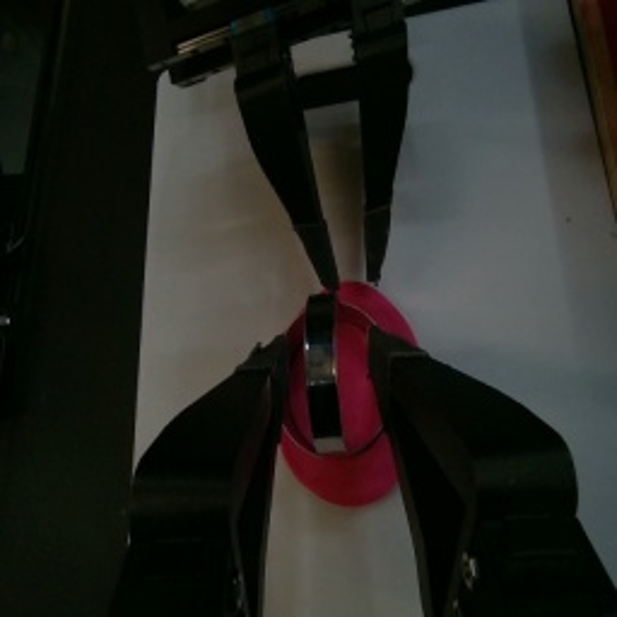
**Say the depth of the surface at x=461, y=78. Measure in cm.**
about 23.4 centimetres

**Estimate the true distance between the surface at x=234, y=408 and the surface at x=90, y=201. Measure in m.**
about 0.240 metres

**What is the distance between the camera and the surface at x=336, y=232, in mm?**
about 227 millimetres

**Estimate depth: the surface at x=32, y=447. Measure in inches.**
about 9.3 inches

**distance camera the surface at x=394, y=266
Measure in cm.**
about 21.7 centimetres

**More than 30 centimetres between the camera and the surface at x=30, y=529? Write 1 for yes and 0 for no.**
0

